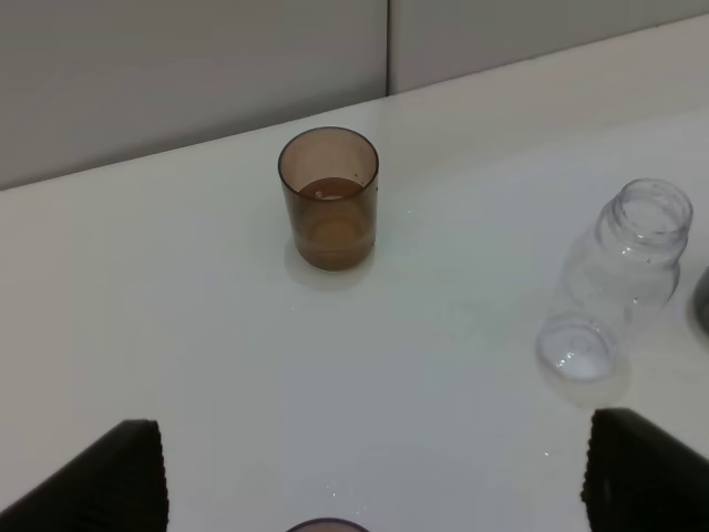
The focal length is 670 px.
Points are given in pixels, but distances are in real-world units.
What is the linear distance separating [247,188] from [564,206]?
25.0cm

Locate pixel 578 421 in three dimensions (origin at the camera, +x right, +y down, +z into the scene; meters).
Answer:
(0.141, 0.100, 0.424)

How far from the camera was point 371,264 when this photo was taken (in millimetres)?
497

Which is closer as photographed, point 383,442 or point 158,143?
point 383,442

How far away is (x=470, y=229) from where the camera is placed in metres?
0.513

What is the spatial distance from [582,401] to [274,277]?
0.742 feet

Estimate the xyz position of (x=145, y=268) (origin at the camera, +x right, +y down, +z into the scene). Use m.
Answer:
(-0.154, 0.005, 0.501)

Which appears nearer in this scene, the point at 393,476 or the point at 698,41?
the point at 393,476

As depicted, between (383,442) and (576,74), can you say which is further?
(576,74)

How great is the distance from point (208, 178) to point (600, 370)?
0.330 meters

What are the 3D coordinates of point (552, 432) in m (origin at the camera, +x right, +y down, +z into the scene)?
(0.123, 0.106, 0.420)

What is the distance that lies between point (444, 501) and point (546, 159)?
29.2 centimetres

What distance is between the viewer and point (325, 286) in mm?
487

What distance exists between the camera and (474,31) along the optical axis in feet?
1.950

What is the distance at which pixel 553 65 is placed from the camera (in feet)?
2.032

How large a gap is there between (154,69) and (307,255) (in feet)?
0.604

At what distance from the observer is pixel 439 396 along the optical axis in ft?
1.429

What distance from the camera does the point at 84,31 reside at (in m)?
0.467

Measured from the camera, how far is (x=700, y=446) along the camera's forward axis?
1.357 feet

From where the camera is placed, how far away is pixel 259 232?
517mm

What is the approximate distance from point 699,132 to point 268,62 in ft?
1.187
